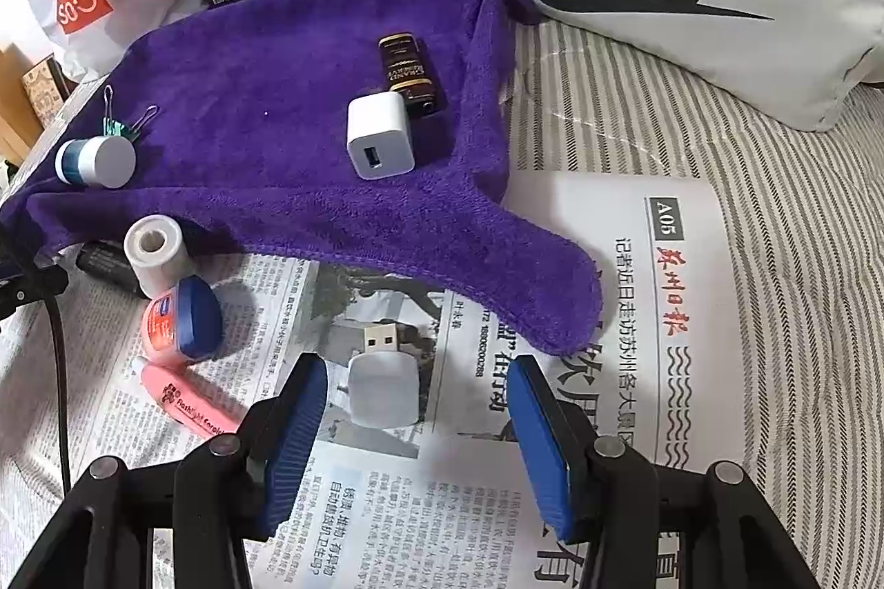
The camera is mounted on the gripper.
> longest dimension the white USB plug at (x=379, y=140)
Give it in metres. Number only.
0.038
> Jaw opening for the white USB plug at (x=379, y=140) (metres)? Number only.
0.026
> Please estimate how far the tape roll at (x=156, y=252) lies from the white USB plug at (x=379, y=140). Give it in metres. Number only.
0.108
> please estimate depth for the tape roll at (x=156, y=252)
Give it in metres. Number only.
0.157
